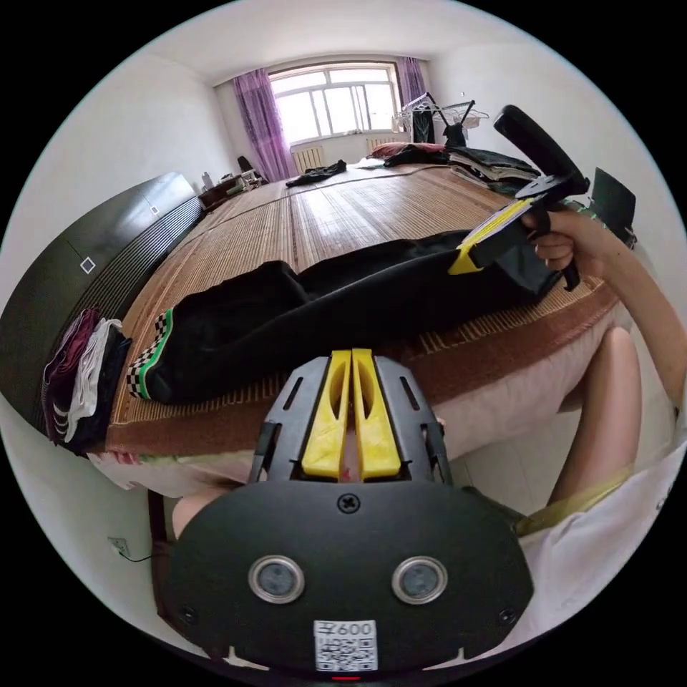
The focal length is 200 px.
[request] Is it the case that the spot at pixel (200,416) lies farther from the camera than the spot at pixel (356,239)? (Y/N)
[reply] N
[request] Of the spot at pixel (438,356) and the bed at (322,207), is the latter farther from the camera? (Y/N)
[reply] Y
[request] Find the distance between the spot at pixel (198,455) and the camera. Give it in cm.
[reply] 27.7
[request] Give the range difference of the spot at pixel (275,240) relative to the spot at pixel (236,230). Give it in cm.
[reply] -20.9
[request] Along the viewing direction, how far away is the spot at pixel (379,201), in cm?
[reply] 74.8
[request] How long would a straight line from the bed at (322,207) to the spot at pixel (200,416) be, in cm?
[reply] 93.7
